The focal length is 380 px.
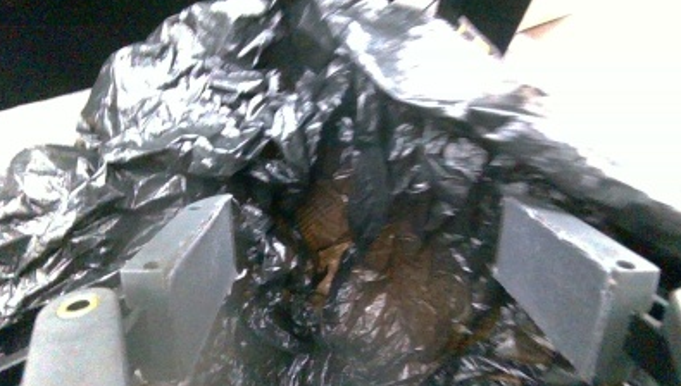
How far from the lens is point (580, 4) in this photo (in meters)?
1.584

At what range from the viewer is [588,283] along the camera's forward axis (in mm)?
71

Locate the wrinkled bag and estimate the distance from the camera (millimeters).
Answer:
(226, 116), 147 millimeters

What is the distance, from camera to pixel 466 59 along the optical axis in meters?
0.127

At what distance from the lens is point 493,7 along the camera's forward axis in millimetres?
1411

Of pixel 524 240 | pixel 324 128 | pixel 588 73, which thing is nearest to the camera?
pixel 524 240

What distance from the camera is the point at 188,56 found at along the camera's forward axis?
15.9 cm

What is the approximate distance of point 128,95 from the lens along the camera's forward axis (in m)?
0.146

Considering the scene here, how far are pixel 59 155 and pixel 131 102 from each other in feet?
0.106

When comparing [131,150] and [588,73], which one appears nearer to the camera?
[131,150]

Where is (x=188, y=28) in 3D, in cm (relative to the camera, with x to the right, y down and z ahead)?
(-6.7, -7.3, 16.4)

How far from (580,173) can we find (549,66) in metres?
1.801

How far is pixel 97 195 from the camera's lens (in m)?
0.122

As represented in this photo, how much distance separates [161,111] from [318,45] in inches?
2.68

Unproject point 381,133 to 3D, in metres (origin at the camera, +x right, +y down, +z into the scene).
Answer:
(0.016, -0.024, 0.149)

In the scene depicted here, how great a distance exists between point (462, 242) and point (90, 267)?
0.135 meters

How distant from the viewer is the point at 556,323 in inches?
3.18

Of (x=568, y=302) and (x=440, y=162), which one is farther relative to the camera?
(x=440, y=162)
